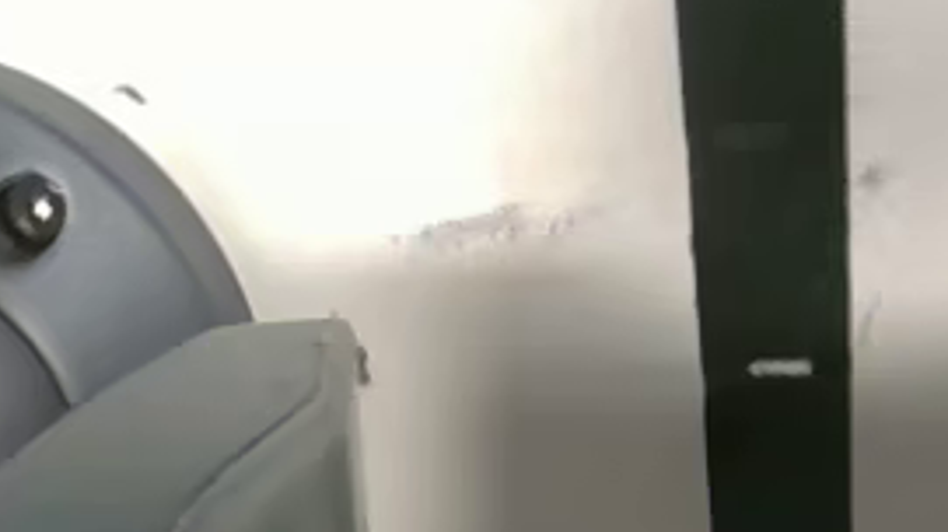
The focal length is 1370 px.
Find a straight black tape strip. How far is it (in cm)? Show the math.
Location: (764, 250)
Opposite edges: (695, 232), (849, 226)
Size in pixels = sqrt((849 - 695)^2 + (232 - 226)^2) = 154 px
True size: about 2.0 cm
Distance = focal length * true size / size in pixels = 1370 * 2.0 / 154 = 17.8 cm
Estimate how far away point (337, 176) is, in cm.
19.2
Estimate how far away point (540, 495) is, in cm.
20.9
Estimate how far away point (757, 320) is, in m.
0.19
